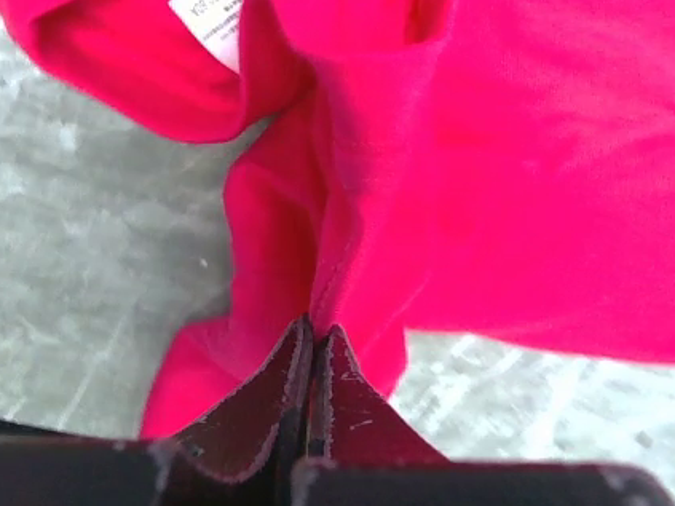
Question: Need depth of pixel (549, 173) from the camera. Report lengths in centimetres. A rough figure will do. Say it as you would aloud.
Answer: Twenty-five centimetres

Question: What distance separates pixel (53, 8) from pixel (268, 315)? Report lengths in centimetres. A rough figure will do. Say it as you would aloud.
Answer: Eleven centimetres

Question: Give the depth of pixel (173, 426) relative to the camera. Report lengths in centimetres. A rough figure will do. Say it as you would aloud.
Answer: Twenty-three centimetres

